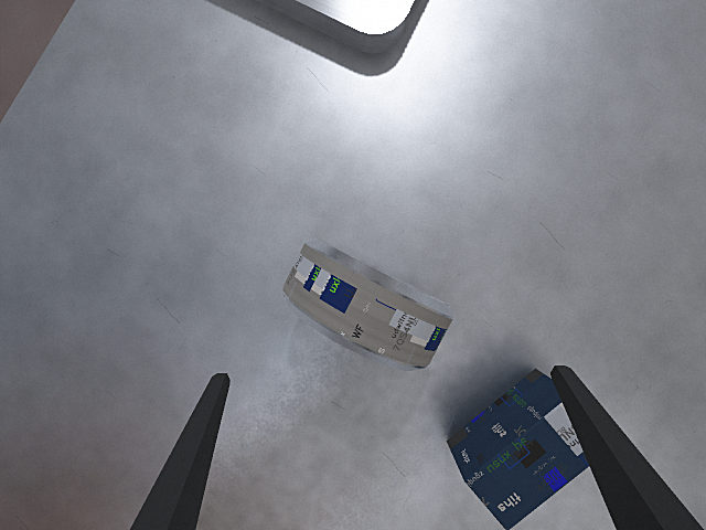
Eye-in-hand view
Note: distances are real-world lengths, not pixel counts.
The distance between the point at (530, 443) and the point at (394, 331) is 109 mm.
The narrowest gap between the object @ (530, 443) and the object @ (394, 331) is 63 mm.
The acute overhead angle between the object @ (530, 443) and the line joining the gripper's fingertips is 39 deg.
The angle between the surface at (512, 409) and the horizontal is 90 deg.
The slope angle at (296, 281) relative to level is 57 deg.
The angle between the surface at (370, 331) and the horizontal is 7 deg.
